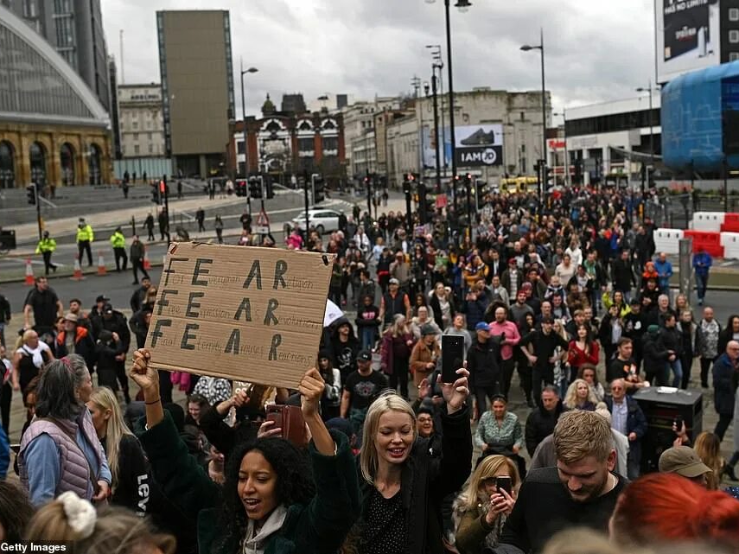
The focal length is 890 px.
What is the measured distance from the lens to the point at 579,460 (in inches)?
147

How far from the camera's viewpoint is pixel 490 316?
1302 cm

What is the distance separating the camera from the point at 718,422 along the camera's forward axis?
10.4 m

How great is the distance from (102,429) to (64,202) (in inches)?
2700

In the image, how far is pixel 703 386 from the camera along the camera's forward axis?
43.3ft

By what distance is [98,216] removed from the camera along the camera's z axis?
63.8 meters

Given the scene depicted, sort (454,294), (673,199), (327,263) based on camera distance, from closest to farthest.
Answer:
1. (327,263)
2. (454,294)
3. (673,199)

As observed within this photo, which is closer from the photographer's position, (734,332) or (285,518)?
(285,518)

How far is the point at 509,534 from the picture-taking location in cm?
405

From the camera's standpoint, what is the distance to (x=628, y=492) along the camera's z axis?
7.56 ft

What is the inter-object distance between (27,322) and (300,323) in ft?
36.6

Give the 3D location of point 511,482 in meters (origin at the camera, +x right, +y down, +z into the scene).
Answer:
(0.78, 1.13, 4.87)

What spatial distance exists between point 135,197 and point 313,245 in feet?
168

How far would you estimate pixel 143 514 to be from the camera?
471 centimetres

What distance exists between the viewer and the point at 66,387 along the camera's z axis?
4478mm

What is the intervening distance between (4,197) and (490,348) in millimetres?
65416

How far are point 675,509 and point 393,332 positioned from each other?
10309mm

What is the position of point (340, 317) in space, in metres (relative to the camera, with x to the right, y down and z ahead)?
(-0.39, 0.54, 11.81)

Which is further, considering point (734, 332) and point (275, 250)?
point (734, 332)

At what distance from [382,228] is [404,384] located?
25172 mm

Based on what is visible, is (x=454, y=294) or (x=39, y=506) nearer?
(x=39, y=506)

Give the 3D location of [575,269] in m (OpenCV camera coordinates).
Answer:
(4.15, -0.16, 17.90)

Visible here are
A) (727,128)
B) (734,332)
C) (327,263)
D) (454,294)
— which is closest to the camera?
(327,263)
